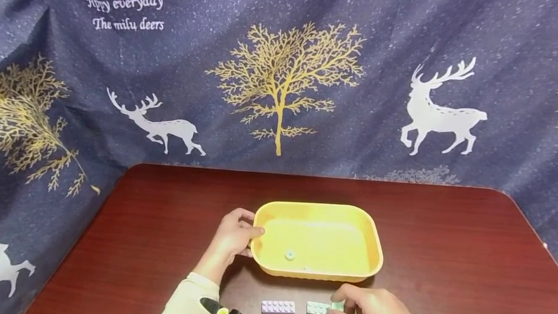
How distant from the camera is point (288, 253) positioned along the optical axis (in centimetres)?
60.8

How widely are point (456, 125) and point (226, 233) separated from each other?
1.722ft

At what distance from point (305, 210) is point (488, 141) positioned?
42.1cm

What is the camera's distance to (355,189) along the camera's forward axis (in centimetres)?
77.0

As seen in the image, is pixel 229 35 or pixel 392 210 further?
pixel 392 210

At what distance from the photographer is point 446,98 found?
1.921 ft

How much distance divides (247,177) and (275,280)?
0.320m

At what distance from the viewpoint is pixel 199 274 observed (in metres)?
0.455

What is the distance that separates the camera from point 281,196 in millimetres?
750

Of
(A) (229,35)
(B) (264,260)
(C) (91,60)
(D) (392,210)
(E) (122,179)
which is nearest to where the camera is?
(A) (229,35)

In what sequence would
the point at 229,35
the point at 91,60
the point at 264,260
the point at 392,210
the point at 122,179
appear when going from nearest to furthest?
the point at 229,35 < the point at 91,60 < the point at 264,260 < the point at 392,210 < the point at 122,179

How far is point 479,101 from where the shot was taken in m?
0.585

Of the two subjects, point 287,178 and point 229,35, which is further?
point 287,178

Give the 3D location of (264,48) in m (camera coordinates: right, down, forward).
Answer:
(-0.024, -0.203, 0.468)

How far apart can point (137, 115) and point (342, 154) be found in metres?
0.490

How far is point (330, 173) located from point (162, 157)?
46.6cm

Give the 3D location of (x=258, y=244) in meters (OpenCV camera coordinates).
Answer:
(-0.046, 0.209, 0.621)

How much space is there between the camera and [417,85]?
0.579 m

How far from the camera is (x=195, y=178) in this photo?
0.798 metres

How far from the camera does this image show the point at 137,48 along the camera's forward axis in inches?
19.07

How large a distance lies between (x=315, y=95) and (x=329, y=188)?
1.018 ft

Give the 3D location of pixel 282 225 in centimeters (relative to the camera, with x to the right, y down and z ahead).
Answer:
(0.6, 16.3, 61.8)

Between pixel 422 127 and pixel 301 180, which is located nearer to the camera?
pixel 422 127
